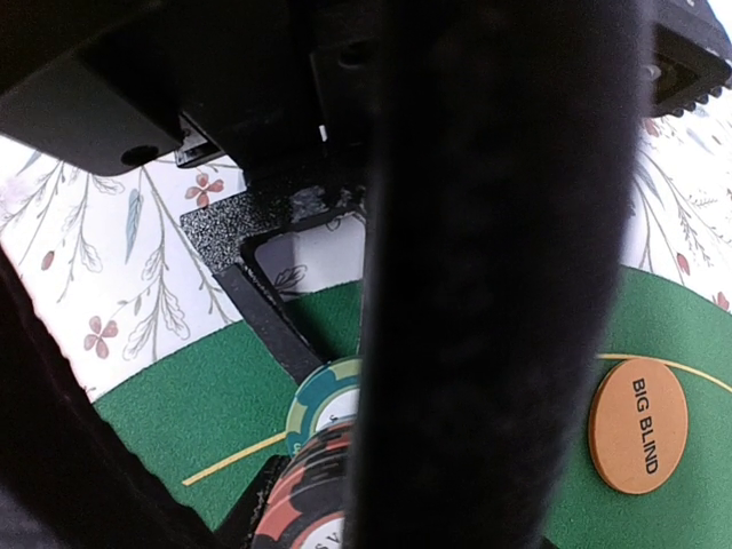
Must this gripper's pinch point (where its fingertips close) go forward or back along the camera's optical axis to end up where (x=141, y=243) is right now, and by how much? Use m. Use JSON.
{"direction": "forward", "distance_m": 0.025}

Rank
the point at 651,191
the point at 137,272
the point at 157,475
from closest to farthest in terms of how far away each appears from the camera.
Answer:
the point at 157,475 < the point at 137,272 < the point at 651,191

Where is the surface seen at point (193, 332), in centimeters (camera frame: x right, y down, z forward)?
(-5.3, 1.8, 10.9)

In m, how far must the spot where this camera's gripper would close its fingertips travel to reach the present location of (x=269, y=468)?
0.027

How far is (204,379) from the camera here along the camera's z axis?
0.104m

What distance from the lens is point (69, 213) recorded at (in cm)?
12.0

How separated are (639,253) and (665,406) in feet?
0.209

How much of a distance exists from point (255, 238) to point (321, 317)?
3.0cm

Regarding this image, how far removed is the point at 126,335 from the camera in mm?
107

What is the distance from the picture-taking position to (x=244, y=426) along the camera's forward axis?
0.100m

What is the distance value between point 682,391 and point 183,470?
17.3cm

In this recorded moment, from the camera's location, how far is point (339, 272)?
0.120 m

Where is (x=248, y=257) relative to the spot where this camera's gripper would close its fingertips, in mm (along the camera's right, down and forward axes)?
(-35, -56, 14)

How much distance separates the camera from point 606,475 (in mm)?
97

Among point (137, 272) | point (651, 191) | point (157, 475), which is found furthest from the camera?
point (651, 191)

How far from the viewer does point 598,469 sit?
9.9 cm

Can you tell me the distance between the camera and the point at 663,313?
124 millimetres

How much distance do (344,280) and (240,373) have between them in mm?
42

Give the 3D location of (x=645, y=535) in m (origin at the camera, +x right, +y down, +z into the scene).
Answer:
(0.100, 0.094, 0.092)

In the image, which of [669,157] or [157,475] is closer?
[157,475]

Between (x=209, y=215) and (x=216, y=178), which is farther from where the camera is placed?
(x=216, y=178)

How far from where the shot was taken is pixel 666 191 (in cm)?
15.1

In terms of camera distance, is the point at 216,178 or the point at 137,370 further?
the point at 216,178

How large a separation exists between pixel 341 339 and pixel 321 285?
0.058 ft

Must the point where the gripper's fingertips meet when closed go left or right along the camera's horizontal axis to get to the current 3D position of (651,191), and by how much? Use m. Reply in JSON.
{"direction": "right", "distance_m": 0.134}

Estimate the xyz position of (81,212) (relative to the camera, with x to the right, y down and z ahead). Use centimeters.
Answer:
(-11.0, -2.3, 12.1)

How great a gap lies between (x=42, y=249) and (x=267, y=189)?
0.099 m
